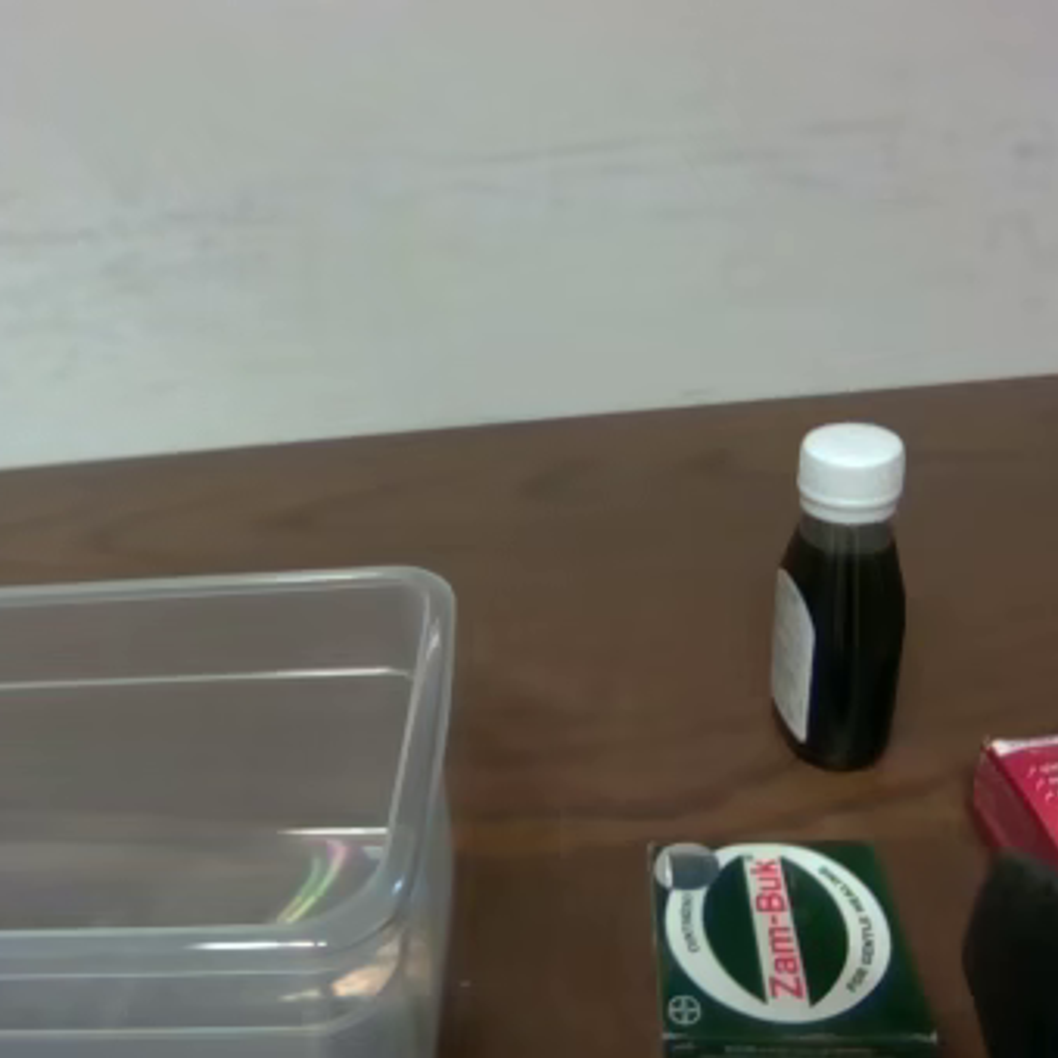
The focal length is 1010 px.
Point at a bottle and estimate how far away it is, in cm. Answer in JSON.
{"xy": [838, 586], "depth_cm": 30.6}
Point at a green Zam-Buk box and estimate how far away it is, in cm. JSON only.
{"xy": [798, 1022], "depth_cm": 23.7}
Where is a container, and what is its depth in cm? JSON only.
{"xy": [160, 735], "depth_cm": 33.2}
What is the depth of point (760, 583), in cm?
44.1
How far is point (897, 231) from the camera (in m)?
0.55
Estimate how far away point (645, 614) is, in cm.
43.0
